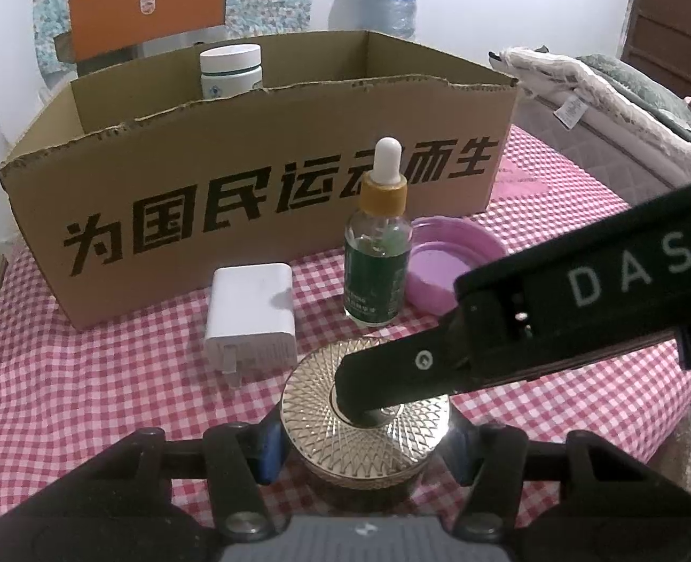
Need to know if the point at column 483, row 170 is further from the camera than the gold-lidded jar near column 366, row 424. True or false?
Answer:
True.
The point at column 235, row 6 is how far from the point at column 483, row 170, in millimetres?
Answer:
1705mm.
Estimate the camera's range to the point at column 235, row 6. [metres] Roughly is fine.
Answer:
1.40m.
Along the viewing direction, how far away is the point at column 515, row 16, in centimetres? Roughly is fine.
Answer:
182cm.
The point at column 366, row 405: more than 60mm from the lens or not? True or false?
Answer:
True.
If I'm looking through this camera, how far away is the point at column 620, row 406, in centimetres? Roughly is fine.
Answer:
17cm.
